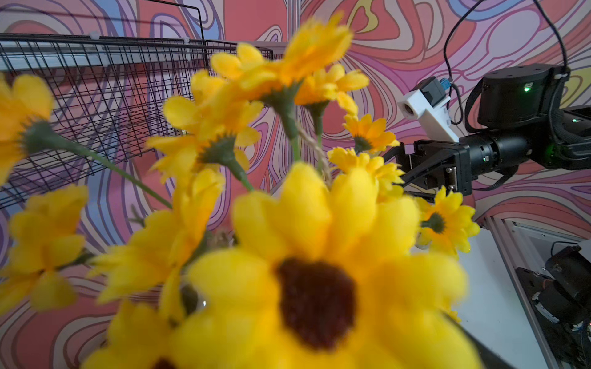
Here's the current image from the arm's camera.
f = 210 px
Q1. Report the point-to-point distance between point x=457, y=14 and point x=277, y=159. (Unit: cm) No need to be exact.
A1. approximately 66 cm

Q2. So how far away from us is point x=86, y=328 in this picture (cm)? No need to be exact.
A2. approximately 35 cm

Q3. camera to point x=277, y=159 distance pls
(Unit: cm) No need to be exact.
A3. approximately 84 cm

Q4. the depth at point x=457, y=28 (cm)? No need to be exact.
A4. approximately 53 cm

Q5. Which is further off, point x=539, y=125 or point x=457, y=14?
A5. point x=457, y=14

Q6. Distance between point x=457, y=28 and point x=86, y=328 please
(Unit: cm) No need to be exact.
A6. approximately 100 cm

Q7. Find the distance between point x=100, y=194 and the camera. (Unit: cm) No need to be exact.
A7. approximately 33 cm

